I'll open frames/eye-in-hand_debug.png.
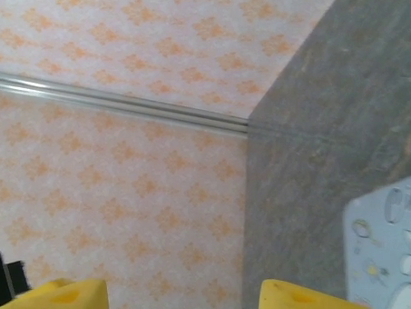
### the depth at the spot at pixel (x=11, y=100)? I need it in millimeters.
805 millimetres

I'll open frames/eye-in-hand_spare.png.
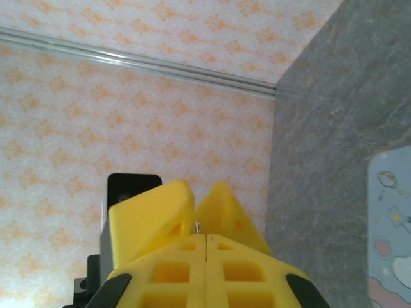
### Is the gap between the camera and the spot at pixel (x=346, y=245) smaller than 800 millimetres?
yes

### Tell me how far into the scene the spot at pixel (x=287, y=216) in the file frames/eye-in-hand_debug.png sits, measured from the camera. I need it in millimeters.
559 millimetres

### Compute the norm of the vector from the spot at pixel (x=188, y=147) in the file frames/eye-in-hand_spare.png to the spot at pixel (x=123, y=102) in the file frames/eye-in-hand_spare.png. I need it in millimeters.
241 millimetres

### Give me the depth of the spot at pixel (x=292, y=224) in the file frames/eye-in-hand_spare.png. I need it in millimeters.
507 millimetres

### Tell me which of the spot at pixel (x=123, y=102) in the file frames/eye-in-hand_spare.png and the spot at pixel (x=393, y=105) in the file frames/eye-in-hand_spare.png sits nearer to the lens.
the spot at pixel (x=393, y=105) in the file frames/eye-in-hand_spare.png

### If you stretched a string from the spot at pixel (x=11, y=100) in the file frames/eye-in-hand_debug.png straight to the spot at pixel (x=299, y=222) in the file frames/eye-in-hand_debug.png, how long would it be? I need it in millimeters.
696 millimetres

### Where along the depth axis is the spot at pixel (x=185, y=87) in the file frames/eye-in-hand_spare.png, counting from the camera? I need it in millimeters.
799 millimetres

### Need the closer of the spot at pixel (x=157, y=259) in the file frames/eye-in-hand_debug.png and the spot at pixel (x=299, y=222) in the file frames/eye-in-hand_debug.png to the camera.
the spot at pixel (x=299, y=222) in the file frames/eye-in-hand_debug.png

